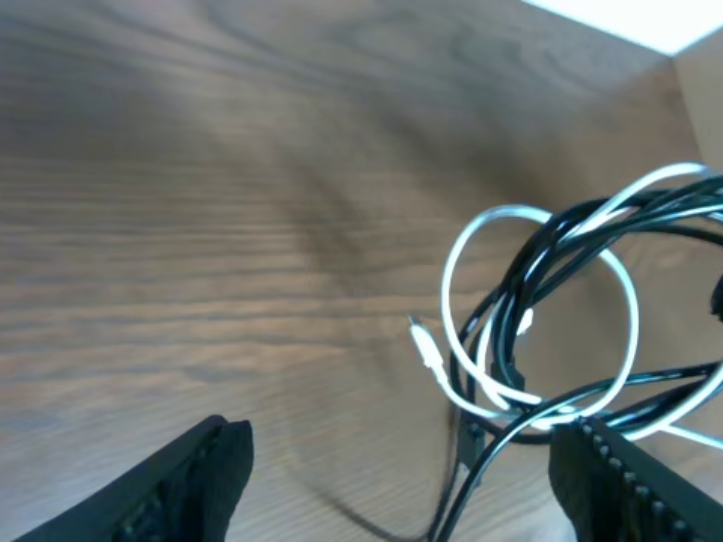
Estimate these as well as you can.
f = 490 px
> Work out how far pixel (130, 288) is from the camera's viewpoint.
~0.277 m.
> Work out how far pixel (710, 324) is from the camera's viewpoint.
~0.657 m.
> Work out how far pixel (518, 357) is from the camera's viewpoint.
~0.427 m.
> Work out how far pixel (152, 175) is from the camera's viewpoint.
~0.297 m.
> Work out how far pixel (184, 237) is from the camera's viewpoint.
~0.298 m.
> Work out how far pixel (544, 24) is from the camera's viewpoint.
~0.587 m.
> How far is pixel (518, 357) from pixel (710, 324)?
~0.427 m.
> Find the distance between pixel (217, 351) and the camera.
~0.293 m.
